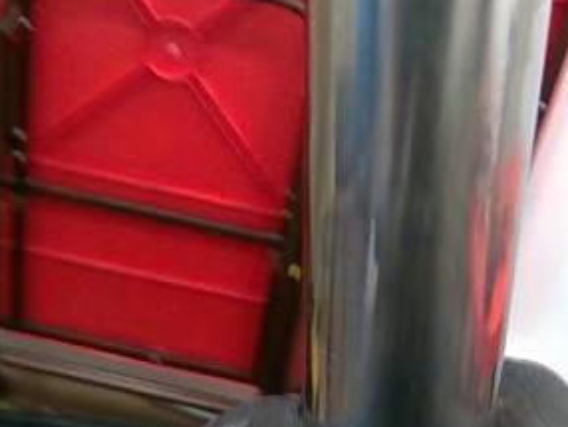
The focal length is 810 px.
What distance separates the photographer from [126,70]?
0.948m

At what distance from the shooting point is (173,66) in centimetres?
94.0

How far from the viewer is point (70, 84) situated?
3.156 feet

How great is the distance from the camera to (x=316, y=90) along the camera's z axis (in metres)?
0.074

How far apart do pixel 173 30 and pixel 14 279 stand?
1.328ft

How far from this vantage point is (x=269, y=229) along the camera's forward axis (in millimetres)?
1006

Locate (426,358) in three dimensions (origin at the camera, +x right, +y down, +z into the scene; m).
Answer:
(0.012, 0.012, 0.067)

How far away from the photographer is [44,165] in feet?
3.304

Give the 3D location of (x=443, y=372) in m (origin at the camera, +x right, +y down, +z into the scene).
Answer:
(0.014, 0.014, 0.068)

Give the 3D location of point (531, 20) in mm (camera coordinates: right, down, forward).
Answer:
(23, -18, 74)

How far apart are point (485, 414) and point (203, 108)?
903 mm

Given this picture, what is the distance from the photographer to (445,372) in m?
0.068

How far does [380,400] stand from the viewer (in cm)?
6.9

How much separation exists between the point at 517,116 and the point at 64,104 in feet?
3.126

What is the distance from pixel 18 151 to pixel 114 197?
12.7 cm

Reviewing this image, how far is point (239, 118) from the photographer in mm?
957
